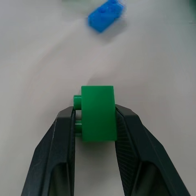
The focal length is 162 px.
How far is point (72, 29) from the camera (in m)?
0.142
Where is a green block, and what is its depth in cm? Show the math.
Position in the image: (97, 112)
Edges: (93, 86), (96, 141)
Apparent span = sqrt((96 - 93)**2 + (141 - 86)**2) = 55 px
True span ~ 3.0 cm
Distance from the camera = focal length * true span / apparent span = 162 * 3.0 / 55 = 8.8 cm
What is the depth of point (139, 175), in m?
0.061
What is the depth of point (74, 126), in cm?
8.5
